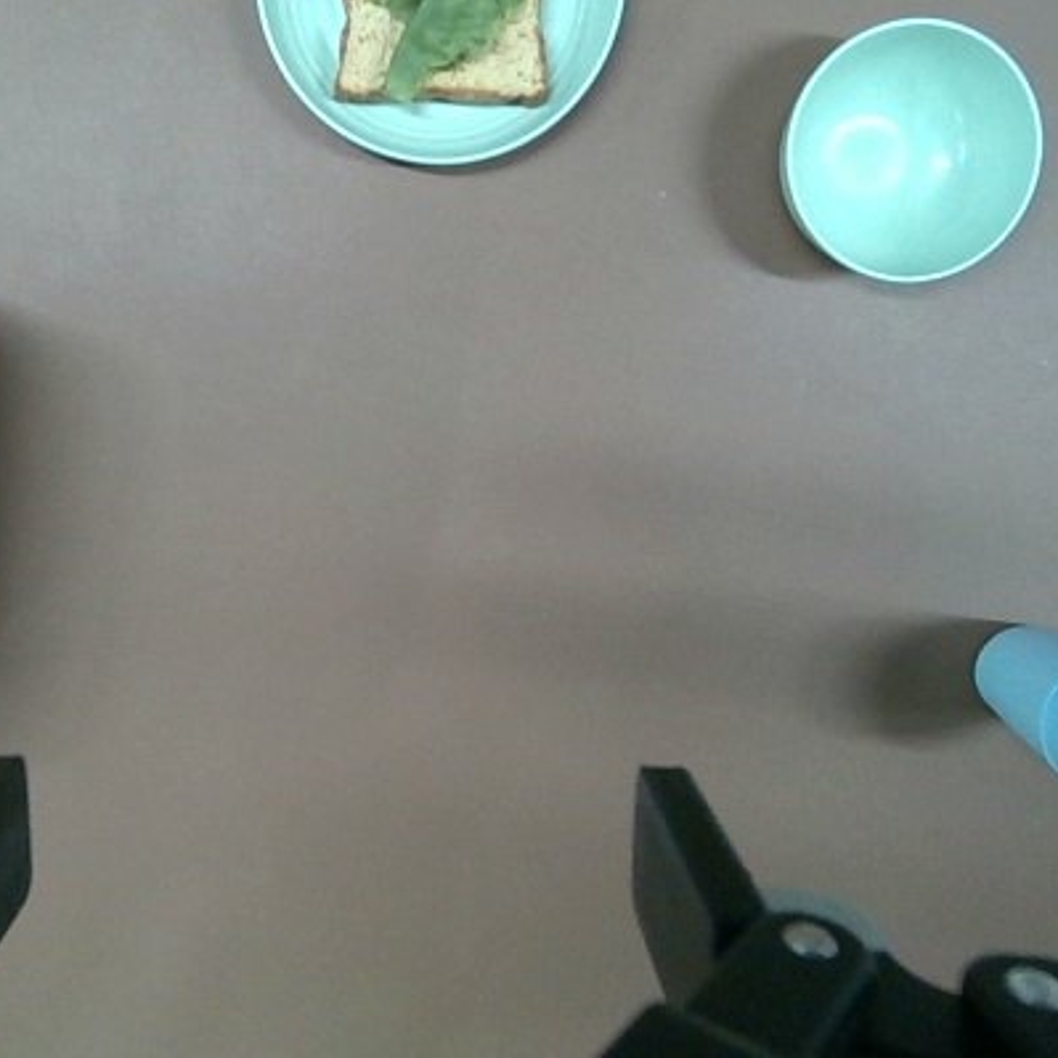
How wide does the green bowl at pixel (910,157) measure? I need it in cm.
13.3
